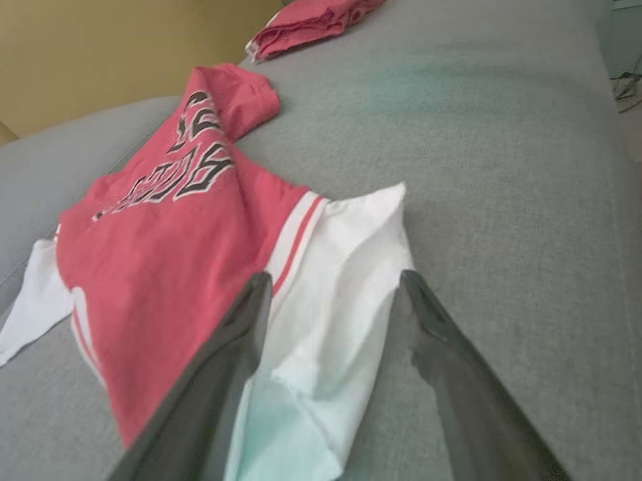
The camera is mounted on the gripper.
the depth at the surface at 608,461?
Close to 0.094 metres.

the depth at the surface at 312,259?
Close to 0.148 metres.

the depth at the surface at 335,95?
Close to 0.299 metres.

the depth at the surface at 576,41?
Close to 0.242 metres.

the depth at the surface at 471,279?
Close to 0.147 metres.

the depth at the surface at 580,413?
Close to 0.105 metres.

